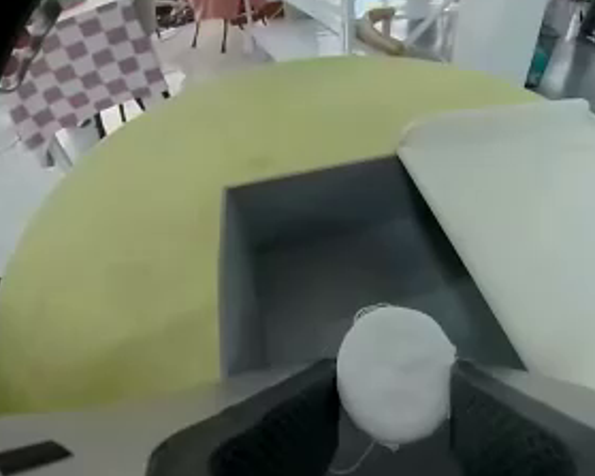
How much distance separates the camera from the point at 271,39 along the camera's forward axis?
100.49 inches

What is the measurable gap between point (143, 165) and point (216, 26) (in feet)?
12.25

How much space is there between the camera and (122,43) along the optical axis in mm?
1129

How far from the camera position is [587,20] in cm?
147.8

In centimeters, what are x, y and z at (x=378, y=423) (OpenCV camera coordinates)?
(2.2, 5.7, 9.0)

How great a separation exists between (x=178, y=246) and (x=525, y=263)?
215 millimetres

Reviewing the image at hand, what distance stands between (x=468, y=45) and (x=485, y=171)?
1.15m

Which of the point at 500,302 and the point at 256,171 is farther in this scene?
the point at 256,171

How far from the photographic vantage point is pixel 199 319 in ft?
0.63

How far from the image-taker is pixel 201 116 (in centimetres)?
35.5

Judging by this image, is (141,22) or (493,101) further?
(141,22)

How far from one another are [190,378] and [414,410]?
12.4 cm

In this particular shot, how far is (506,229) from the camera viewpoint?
4.38 inches

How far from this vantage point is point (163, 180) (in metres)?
0.29

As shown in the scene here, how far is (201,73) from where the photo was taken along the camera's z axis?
2.36 metres

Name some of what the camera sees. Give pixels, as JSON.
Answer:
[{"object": "box", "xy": [316, 248]}, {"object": "ball", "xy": [395, 372]}]

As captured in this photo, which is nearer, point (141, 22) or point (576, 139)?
point (576, 139)

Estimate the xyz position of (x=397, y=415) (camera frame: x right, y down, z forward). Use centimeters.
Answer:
(2.7, 5.4, 8.9)
